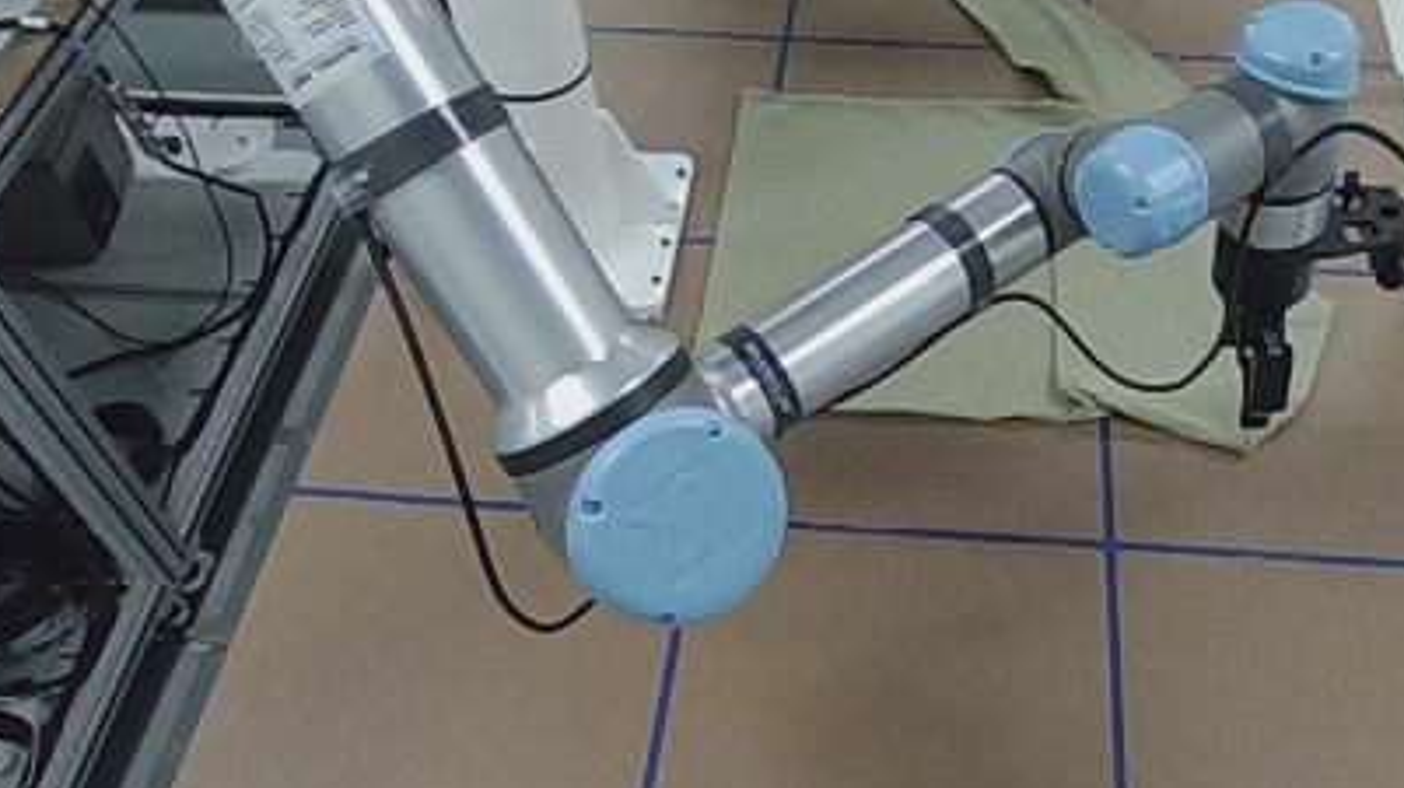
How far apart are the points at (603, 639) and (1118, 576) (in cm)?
48.3
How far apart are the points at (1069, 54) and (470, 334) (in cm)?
128.3
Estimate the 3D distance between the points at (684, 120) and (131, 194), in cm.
160.1
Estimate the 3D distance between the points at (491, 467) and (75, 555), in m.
1.136
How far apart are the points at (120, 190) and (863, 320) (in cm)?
235.6
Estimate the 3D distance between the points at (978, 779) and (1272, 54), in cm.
60.2
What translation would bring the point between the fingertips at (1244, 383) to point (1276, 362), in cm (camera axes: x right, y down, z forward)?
-1.0, 0.1, -11.6
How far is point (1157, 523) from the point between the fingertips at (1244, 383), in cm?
22.5
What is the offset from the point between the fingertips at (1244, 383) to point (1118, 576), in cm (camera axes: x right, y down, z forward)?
-7.3, 16.0, 15.9
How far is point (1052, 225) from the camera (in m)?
0.894
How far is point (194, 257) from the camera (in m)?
2.525
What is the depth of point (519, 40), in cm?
122.2
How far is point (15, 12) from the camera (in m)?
1.764
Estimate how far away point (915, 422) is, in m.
1.328
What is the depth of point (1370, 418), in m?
1.340
